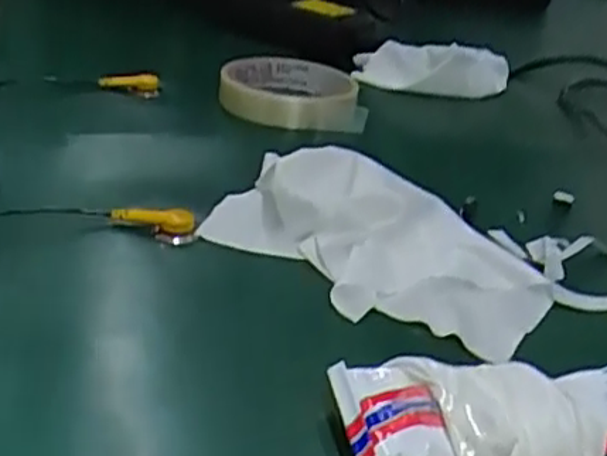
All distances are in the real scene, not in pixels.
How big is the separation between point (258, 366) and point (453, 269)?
0.390 ft

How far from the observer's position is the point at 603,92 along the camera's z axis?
2.266ft

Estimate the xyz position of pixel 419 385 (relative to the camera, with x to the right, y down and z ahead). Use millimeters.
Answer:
(41, 56, 300)

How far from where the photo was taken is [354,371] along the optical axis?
30.9 cm

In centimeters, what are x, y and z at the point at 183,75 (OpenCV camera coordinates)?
(-8.2, -10.4, 56.7)

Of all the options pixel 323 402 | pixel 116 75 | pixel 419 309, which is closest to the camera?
pixel 323 402

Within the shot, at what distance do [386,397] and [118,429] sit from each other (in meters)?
0.10

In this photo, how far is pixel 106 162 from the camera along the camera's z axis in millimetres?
513

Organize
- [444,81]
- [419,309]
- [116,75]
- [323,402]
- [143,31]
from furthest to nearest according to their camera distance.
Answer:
[444,81], [116,75], [143,31], [419,309], [323,402]

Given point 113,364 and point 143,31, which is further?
point 143,31

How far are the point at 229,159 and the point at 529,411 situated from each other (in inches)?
10.74

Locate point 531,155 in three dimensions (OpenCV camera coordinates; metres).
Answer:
(0.140, -0.045, 0.520)

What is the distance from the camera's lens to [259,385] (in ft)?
1.01

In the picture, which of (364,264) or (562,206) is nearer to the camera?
(364,264)

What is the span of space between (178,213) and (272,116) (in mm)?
153

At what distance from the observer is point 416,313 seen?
370 mm

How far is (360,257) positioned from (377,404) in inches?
4.84

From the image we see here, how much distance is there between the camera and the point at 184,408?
0.30m

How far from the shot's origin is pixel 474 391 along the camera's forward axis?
303mm

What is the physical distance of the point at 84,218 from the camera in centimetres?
39.6

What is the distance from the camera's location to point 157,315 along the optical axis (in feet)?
1.09

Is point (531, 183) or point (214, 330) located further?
point (531, 183)
